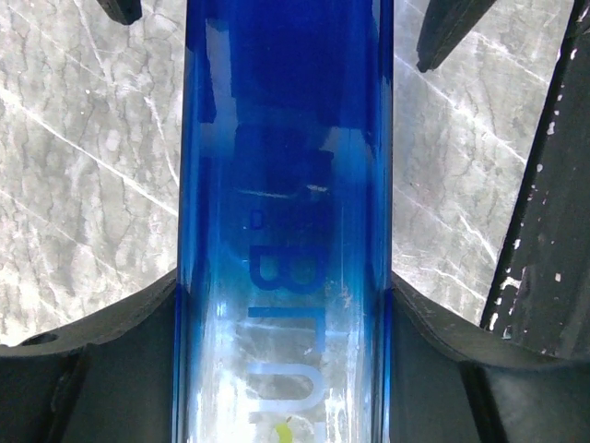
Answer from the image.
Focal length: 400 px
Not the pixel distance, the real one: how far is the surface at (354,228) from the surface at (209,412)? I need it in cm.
About 6.2 centimeters.
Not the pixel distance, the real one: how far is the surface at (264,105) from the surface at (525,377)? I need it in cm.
About 8.1 centimeters.
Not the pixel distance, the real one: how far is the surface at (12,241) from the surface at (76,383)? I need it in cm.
About 17.5 centimeters.
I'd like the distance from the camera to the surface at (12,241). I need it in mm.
Its depth is about 200 millimeters.
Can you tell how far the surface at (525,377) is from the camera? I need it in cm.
4.4 centimeters.
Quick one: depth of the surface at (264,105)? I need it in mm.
It's roughly 101 millimeters from the lens.
